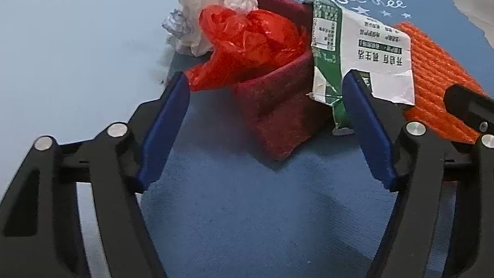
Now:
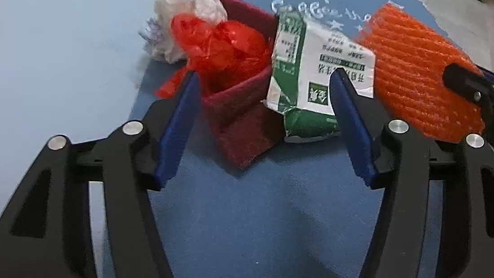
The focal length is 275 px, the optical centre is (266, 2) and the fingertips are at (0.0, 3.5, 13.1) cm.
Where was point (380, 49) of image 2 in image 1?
[409, 33]
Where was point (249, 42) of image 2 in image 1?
[284, 32]
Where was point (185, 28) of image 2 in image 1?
[216, 20]
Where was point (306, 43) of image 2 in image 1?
[344, 29]
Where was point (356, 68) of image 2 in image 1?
[394, 52]
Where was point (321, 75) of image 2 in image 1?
[361, 61]
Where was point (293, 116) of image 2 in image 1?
[341, 107]
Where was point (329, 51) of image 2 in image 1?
[366, 35]
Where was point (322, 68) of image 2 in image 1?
[362, 54]
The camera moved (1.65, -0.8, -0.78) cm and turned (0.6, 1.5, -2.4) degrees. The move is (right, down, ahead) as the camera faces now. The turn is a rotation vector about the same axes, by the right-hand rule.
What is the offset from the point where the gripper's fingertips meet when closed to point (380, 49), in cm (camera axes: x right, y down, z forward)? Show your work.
Match in image 1: (409, 33)
Lens distortion: too large to triangulate
Estimated depth ~ 19.3 cm
Right of the camera ~ 8.6 cm
Down from the camera ~ 3.6 cm
From the fingertips = (right, down, depth) - fingertips = (8.6, 3.6, 19.3) - (0.0, 3.5, 13.1) = (8.6, 0.1, 6.2) cm
Between the fingers? no
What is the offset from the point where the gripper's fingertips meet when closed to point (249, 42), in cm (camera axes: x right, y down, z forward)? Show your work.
Match in image 1: (284, 32)
Lens distortion: small
Without the rotation = (284, 32) rotated by (-0.6, -1.5, 2.4) degrees = (275, 35)
Shift in x = 275 - 249 = 26 px
Pixels from centre = 275 - 266 = 9 px
Depth = (focal length * move right - pixels from centre * move ahead) / shift = (275 * 1.65 - 9 * (-0.78)) / 26 = (453.75 - (-7.02)) / 26 = 460.77 / 26 = 17.7 cm
Right of the camera = (x - centre x) * depth / focal length = (249 - 266) * 17.7 / 275 = -1.1 cm
Down from the camera = (y - centre y) * depth / focal length = (42 - 2) * 17.7 / 275 = 2.6 cm
From the fingertips = (right, down, depth) - fingertips = (-1.1, 2.6, 17.7) - (0.0, 3.5, 13.1) = (-1.1, -0.9, 4.6) cm
Between the fingers? no
